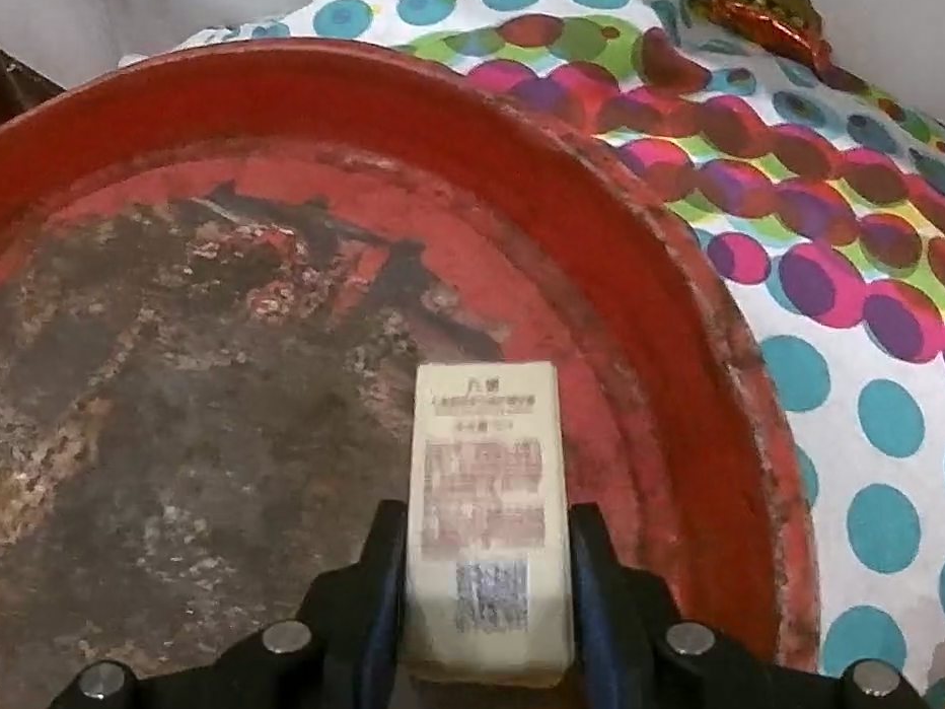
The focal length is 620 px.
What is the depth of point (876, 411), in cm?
15.3
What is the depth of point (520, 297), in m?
0.17
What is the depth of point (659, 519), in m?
0.14
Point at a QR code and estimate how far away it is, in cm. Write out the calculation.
Pixel: (494, 592)
Edge pixels: (457, 595), (527, 595)
Size in pixels = 527 − 457 = 70 px
Actual size ≈ 1.2 cm
Depth = focal length × actual size ÷ size in pixels = 620 × 1.2 ÷ 70 = 10.6 cm
